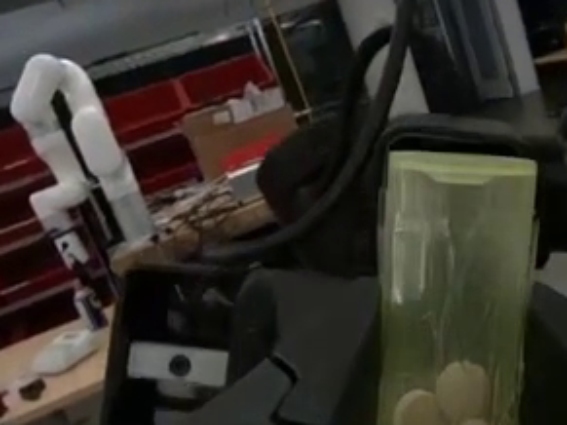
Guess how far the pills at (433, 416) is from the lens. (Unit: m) 0.09
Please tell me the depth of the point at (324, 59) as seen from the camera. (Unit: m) 5.18
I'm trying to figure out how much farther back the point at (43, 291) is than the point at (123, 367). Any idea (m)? 3.62
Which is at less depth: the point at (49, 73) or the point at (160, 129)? point at (49, 73)
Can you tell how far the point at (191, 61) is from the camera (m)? 4.23
